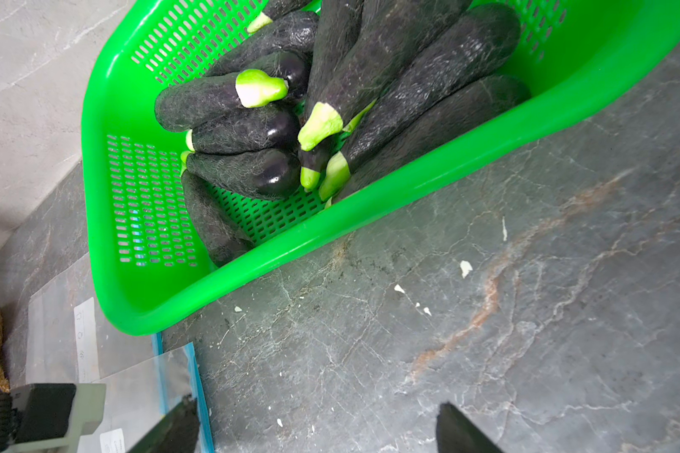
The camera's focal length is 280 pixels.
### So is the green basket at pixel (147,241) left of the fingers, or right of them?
Left, that's it.

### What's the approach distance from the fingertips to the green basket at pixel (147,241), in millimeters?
180mm along the approach axis.

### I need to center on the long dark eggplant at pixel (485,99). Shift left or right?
Right!

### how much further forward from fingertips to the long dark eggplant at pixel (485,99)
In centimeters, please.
Roughly 12.4cm ahead of the tips.

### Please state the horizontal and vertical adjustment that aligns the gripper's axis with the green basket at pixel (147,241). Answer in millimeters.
Shift 164mm to the left and 22mm down.

